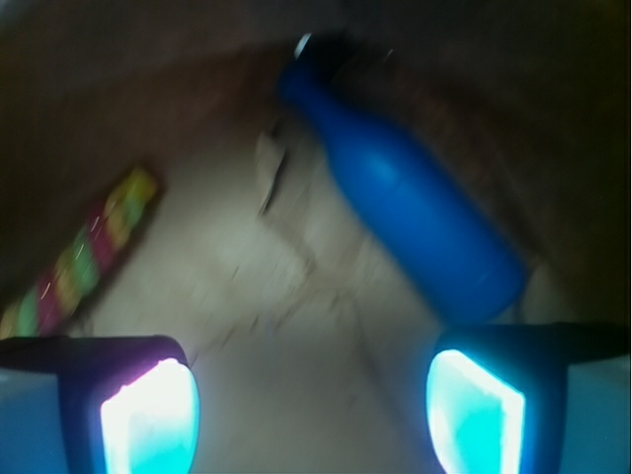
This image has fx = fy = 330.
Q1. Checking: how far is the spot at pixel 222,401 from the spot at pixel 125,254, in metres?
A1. 0.072

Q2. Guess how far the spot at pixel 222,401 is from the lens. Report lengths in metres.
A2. 0.125

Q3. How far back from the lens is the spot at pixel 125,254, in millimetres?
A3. 135

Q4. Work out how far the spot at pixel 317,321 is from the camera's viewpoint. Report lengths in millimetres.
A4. 131

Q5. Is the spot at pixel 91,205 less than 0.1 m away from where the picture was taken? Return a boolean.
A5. false

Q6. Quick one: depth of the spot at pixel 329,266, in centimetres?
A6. 13.5

